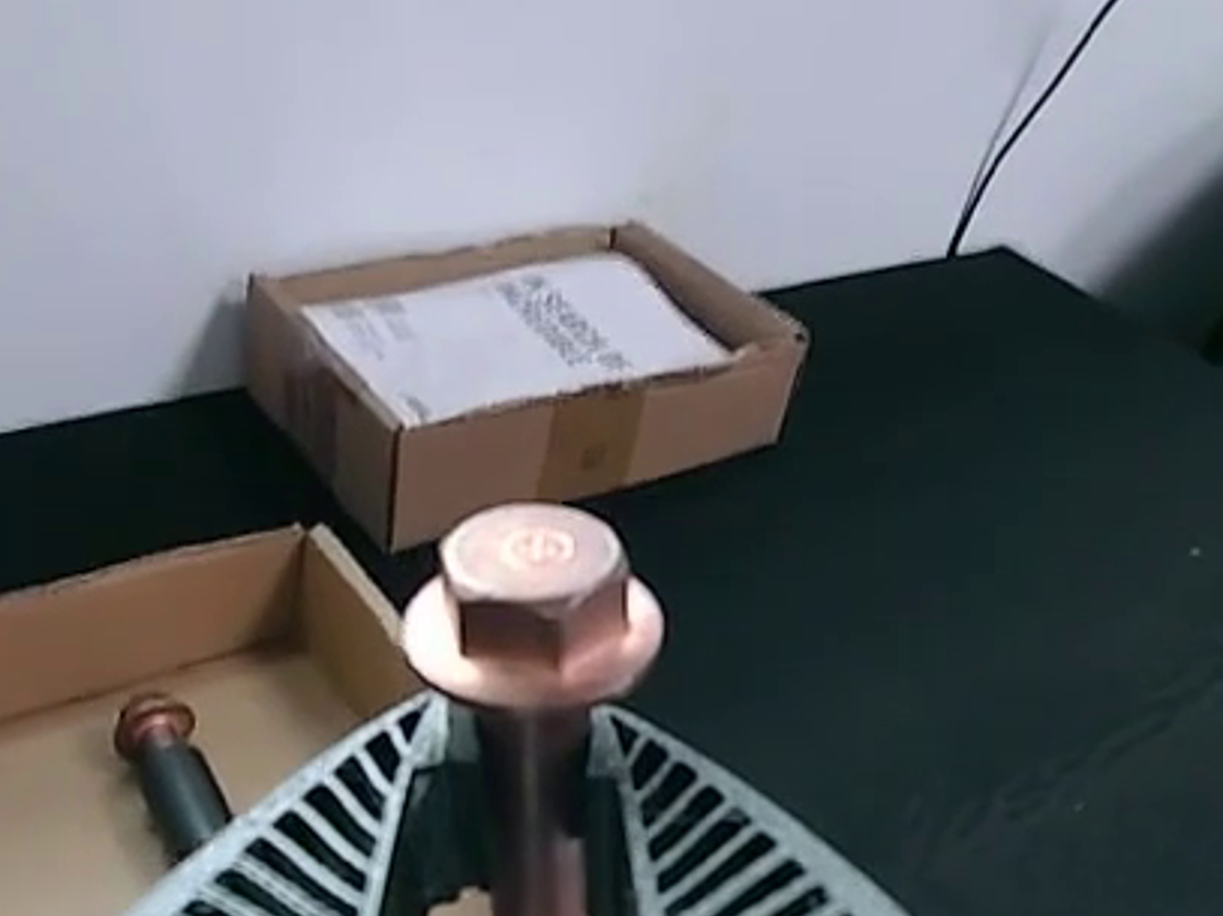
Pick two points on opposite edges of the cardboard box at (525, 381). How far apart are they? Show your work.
Actual span ≈ 18.9 cm
Edges: (277, 420), (803, 339)
Span in pixels = √((803 − 277)² + (420 − 339)²) = 532 px
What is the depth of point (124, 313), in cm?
46.2
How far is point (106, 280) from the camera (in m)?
0.454
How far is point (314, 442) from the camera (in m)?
0.454
